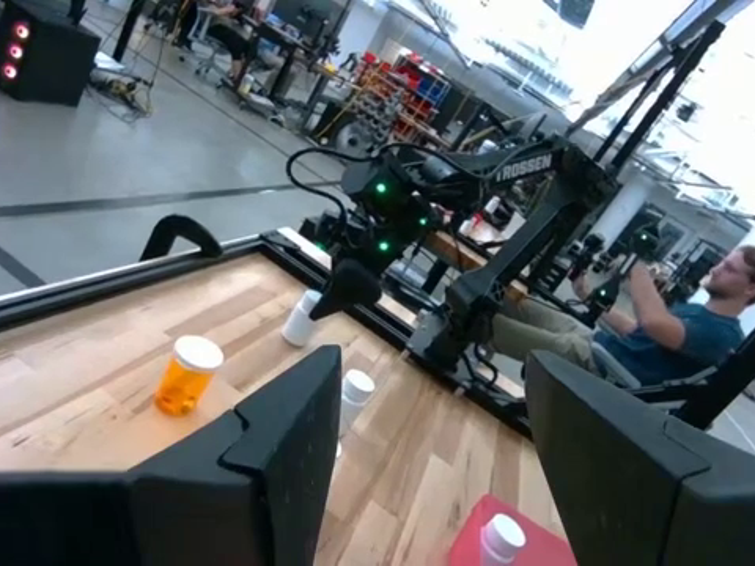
Which side of the white bottle at (502,535) would I tap, right or left as seen in the image, to move it farther from the translucent orange bottle at (197,359)? Answer in JSON.
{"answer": "left"}
If the translucent orange bottle at (197,359) were moved to the opposite side of the gripper, would it then be to the left of the gripper from the camera's view? Answer in JSON.
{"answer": "no"}
